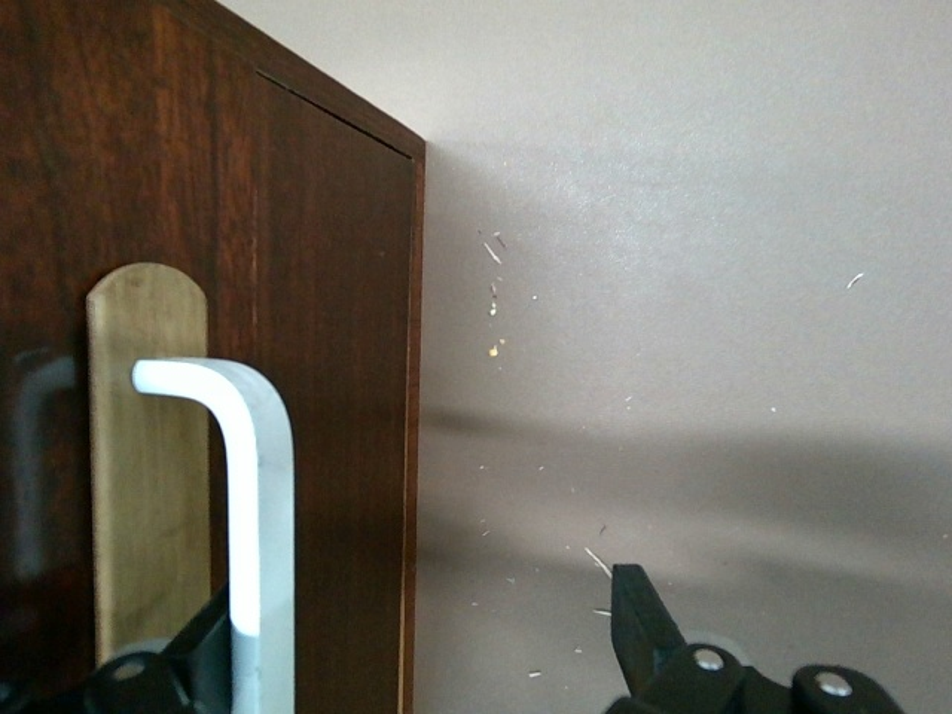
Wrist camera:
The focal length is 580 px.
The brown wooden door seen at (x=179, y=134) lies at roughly 0.135 m from the camera.
